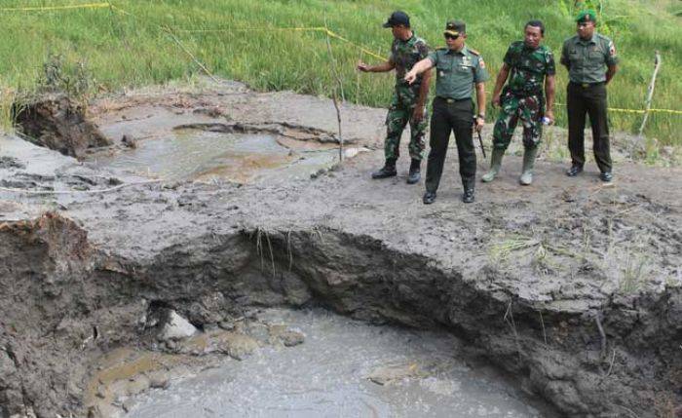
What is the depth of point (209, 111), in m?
9.14
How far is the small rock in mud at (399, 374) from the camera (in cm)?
500.8
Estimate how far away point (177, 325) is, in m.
5.27
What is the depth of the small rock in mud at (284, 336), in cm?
532.0
